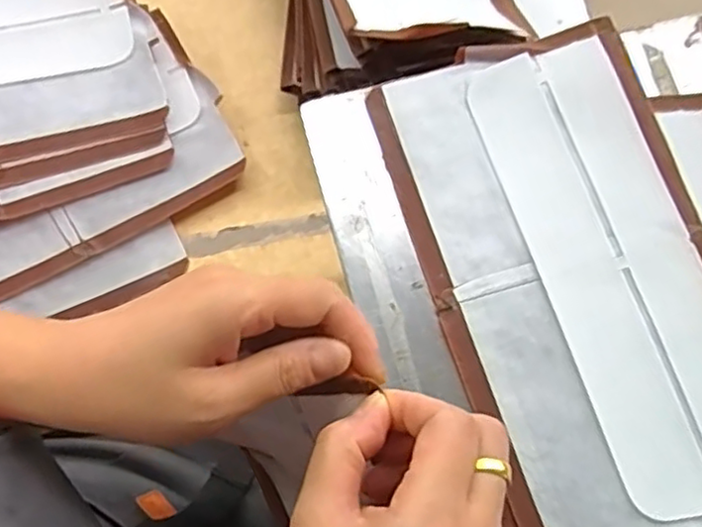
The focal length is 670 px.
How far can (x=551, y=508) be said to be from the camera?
0.880 ft

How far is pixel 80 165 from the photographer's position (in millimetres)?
411

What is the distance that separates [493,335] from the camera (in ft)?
0.949

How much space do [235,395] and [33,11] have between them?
1.081 ft

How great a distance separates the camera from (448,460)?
0.203 m

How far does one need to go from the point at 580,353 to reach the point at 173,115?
0.957ft

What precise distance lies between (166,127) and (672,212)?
0.967ft

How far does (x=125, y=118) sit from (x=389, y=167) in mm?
198

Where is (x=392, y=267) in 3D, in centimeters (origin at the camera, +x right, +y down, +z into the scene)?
(1.7, 0.3, 29.9)

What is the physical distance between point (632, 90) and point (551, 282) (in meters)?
0.105

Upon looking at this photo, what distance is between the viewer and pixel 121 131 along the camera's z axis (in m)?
0.421

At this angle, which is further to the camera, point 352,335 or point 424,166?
point 424,166

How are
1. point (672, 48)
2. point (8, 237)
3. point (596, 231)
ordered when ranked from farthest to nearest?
point (8, 237)
point (672, 48)
point (596, 231)

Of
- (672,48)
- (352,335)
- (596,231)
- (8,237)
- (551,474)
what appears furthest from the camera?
(8,237)

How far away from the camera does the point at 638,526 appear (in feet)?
0.876

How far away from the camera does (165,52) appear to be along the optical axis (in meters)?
0.443

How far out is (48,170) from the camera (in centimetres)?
40.3

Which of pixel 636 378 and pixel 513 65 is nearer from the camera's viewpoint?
pixel 636 378

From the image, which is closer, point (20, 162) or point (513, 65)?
point (513, 65)

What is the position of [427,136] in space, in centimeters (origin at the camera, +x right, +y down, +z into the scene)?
(3.4, -5.8, 32.1)

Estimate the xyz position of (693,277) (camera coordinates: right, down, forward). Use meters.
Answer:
(0.147, 0.008, 0.302)

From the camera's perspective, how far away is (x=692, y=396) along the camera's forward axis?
0.287 metres

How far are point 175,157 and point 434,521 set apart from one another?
312 millimetres
